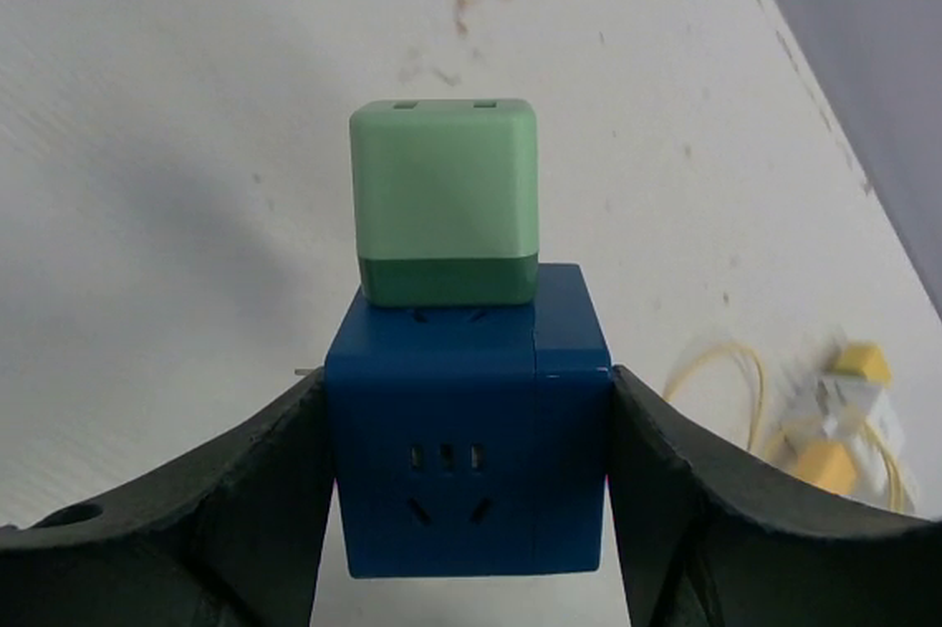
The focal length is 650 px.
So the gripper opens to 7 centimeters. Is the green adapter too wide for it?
No.
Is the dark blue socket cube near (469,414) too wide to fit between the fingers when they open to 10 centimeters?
No.
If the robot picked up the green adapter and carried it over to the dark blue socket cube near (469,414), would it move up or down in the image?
Down.
